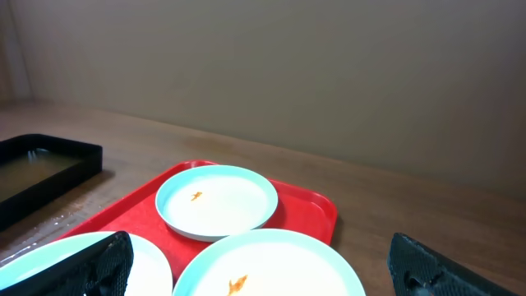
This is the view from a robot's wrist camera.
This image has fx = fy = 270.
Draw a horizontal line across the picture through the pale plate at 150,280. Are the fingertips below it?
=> no
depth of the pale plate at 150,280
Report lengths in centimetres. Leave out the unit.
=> 28.0
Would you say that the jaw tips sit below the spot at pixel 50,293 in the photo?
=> no
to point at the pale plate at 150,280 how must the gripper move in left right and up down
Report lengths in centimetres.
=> left 11.7; down 17.4
